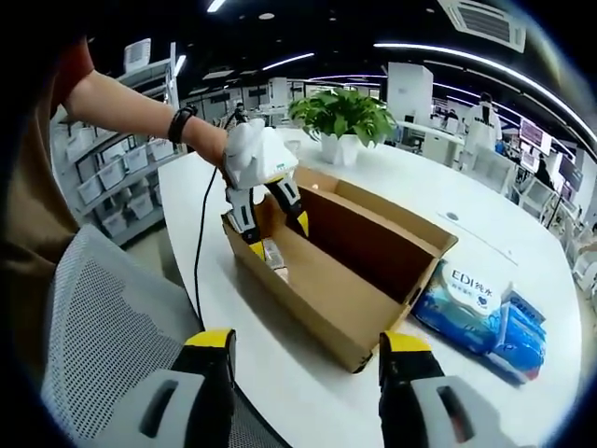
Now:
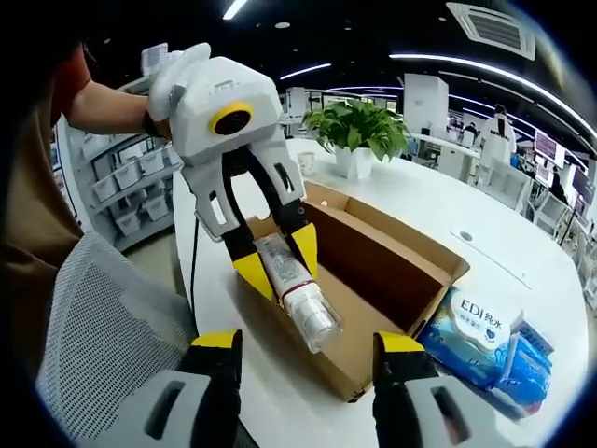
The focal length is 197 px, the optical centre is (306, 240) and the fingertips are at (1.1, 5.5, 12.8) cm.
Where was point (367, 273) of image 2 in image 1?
[360, 248]
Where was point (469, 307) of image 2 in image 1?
[460, 277]
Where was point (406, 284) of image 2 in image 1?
[398, 257]
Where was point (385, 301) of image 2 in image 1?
[379, 275]
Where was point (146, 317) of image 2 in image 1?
[147, 311]
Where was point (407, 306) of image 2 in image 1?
[400, 277]
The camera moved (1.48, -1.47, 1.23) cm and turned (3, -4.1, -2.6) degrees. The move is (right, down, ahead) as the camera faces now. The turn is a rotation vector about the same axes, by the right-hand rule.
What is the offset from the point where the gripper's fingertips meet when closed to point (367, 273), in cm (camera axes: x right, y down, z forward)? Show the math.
Same point in image 1: (360, 248)
Lens distortion: too large to triangulate
Depth ≈ 28.1 cm
Right of the camera ≈ 9.1 cm
Down from the camera ≈ 4.8 cm
Offset = (right, down, depth) − fingertips = (9.1, 4.8, 28.1) − (1.1, 5.5, 12.8) = (8.0, -0.7, 15.3) cm
Would closing now pinch that exact spot? no
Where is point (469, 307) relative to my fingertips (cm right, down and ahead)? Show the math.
Same point in image 1: (460, 277)
Lens distortion: too large to triangulate
Depth ≈ 17.7 cm
Right of the camera ≈ 20.9 cm
Down from the camera ≈ 8.6 cm
Offset = (right, down, depth) − fingertips = (20.9, 8.6, 17.7) − (1.1, 5.5, 12.8) = (19.8, 3.1, 4.9) cm
Would closing now pinch that exact spot? no
